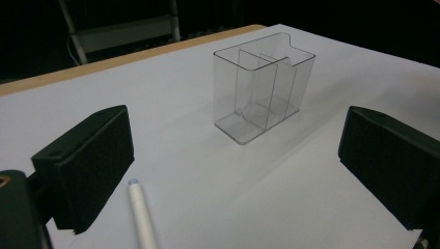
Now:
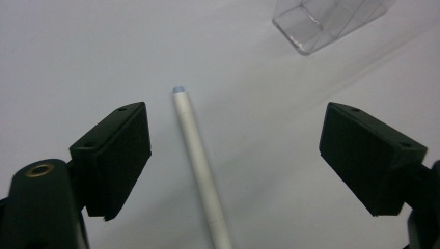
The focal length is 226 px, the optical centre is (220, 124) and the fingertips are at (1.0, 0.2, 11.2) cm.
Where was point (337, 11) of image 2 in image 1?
[263, 113]
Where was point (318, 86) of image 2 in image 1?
[257, 166]
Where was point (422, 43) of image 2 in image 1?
[330, 126]
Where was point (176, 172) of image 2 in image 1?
out of view
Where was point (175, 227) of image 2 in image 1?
out of view
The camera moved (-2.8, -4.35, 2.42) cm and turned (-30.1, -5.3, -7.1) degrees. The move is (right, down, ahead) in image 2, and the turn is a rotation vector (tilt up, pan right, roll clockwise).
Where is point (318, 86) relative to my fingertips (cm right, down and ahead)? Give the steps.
Match in image 1: (257, 166)
Lens distortion: small
With the camera's turn undone = (257, 166) rotated by (30.1, 5.3, 7.1) degrees = (283, 50)
Disparity in y = 50 - 86 = -36 px
Pixels from centre = 50 - 124 = -74 px
Depth = (focal length * move down - pixels from centre * move ahead) / disparity = (226 * (-4.35) - (-74) * 2.42) / (-36) = (-983.1 - (-179.08)) / (-36) = -804.02 / (-36) = 22.3 cm
Right of the camera = (x - centre x) * depth / focal length = (318 - 220) * 22.3 / 226 = 9.7 cm
Down from the camera = (y - centre y) * depth / focal length = (86 - 124) * 22.3 / 226 = -3.7 cm
From the fingertips = (right, down, depth) - fingertips = (9.7, -3.7, 22.3) - (1.0, 0.2, 11.2) = (8.7, -3.9, 11.1) cm
Between the fingers? no
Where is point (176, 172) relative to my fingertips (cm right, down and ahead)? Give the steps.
Match in image 1: out of view, so can't triangulate
Estimated depth ≈ 19.2 cm
Right of the camera = (x - centre x) * depth / focal length = (176 - 220) * 19.2 / 226 = -3.7 cm
Down from the camera = (y - centre y) * depth / focal length = (172 - 124) * 19.2 / 226 = 4.1 cm
From the fingertips = (right, down, depth) - fingertips = (-3.7, 4.1, 19.2) - (1.0, 0.2, 11.2) = (-4.7, 3.9, 8.0) cm
Between the fingers? no
